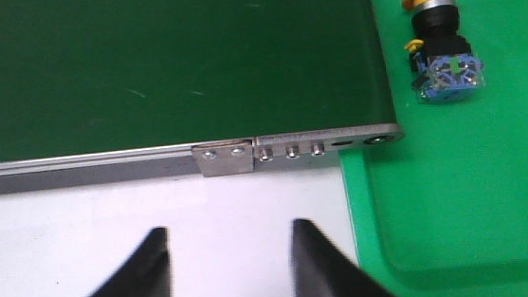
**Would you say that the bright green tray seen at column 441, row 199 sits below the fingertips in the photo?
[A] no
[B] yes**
A

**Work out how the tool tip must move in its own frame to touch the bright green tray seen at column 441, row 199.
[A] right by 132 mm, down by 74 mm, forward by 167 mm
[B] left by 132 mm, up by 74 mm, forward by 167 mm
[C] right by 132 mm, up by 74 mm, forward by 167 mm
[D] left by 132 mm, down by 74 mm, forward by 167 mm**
A

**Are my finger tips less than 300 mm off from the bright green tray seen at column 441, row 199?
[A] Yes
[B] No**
A

